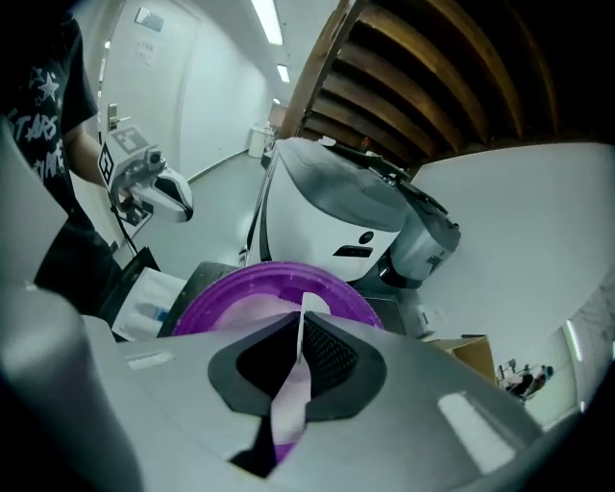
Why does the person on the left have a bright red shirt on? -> The shirt isn't red; it's black with white lettering and a star on it.
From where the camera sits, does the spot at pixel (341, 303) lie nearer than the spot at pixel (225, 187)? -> Yep.
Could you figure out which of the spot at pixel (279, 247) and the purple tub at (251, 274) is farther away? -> The spot at pixel (279, 247).
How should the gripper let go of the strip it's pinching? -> Open the jaws slowly so the thin, limp strip drops gently without snagging.
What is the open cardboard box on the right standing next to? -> A white wall
